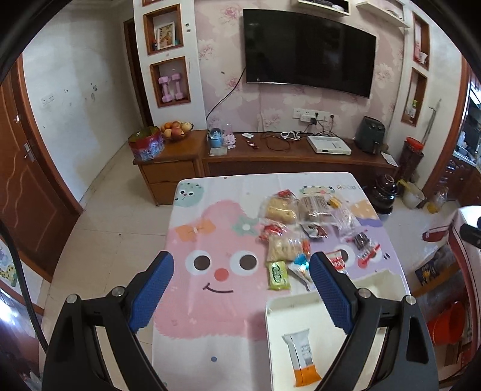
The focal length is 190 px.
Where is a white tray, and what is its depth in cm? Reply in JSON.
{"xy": [268, 307], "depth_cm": 28.7}
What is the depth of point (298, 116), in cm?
140.6
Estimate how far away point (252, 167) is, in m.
1.346
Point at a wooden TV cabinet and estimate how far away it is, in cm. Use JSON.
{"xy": [270, 156], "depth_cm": 127.6}
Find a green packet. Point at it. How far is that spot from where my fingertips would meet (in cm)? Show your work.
Where the fingertips would meet: at (239, 252), depth ≈ 13.1 cm
Green packet: at (278, 275), depth ≈ 38.5 cm
Forward = object depth - fingertip depth = 38.5 - 13.1 = 25.4 cm
Right of the fingertips ≈ 8.7 cm
Down from the fingertips ≈ 12.4 cm
Total distance = sqrt(forward^2 + right^2 + down^2) = sqrt(25.4^2 + 8.7^2 + 12.4^2) = 29.6 cm
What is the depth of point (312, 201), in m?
0.488
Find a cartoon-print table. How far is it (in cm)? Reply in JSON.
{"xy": [216, 316], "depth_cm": 34.2}
